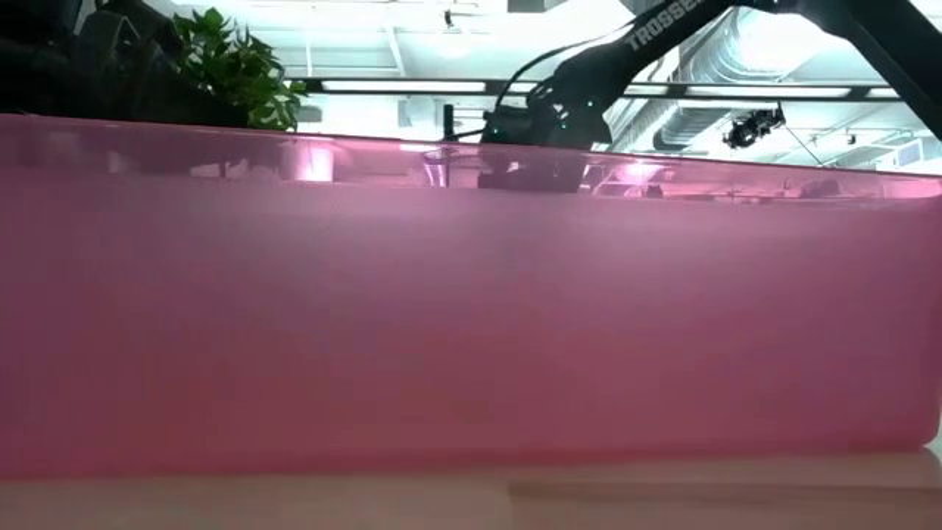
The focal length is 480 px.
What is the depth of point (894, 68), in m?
0.426
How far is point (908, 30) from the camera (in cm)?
41.2
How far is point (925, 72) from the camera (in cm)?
40.5
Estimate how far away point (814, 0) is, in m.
0.464
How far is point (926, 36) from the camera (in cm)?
40.6
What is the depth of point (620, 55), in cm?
53.1
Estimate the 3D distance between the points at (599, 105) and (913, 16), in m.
0.276
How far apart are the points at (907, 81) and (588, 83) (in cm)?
27.9
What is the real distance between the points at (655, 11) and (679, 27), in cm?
3.1
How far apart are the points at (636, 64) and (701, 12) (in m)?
0.077
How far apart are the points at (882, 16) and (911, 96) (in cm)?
7.5
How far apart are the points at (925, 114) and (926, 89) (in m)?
0.030
